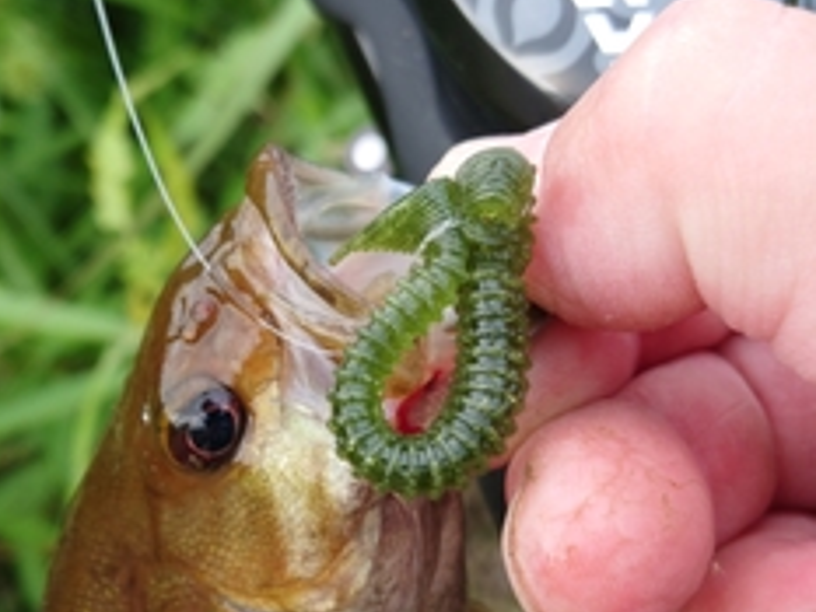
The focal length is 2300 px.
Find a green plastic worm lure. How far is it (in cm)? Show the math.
Position in the image: (485, 326)
Opposite edges: (404, 494), (492, 152)
Size in pixels = sqrt((492 - 404)^2 + (494 - 152)^2) = 353 px
Physical size ≈ 3.8 cm
Distance = focal length * physical size / size in pixels = 2300 * 3.8 / 353 = 24.8 cm
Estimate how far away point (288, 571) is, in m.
0.291
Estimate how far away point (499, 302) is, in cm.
24.8
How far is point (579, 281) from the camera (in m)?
0.277
